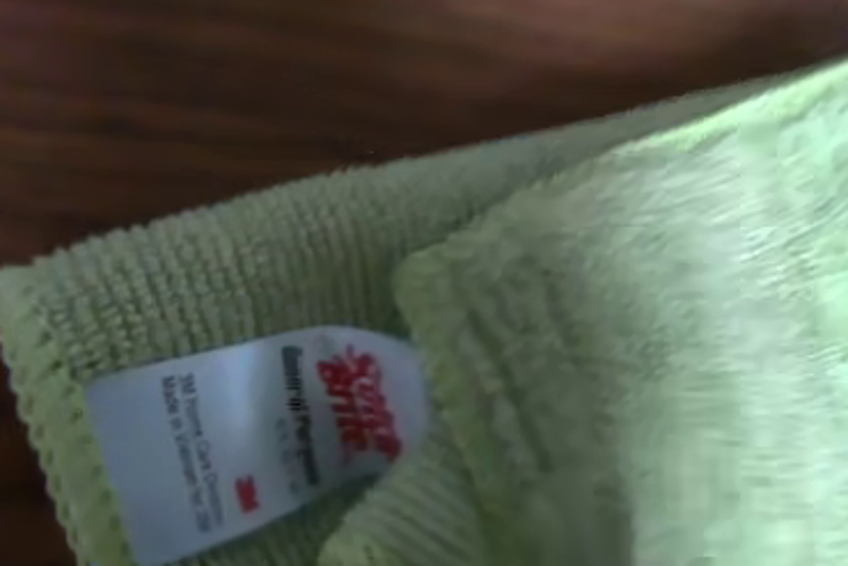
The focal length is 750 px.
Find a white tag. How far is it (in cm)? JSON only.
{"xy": [237, 427], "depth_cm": 8.0}
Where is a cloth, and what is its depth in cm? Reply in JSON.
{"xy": [716, 289], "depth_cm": 11.3}
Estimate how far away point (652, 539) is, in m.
0.10
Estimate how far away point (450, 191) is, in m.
0.10
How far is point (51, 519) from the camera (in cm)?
9.1
